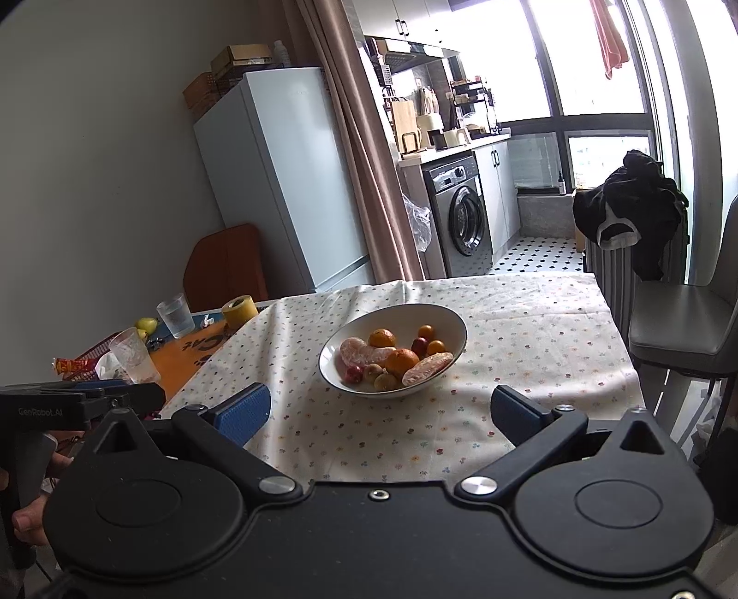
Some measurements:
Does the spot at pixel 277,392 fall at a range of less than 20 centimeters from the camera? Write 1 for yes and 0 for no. 0
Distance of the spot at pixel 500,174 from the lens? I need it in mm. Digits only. 2435
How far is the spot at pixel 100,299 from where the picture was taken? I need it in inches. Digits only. 43.1
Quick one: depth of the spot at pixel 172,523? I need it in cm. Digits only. 4.0
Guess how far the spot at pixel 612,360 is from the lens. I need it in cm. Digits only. 35.7
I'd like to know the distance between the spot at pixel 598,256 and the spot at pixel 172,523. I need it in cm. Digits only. 143.4
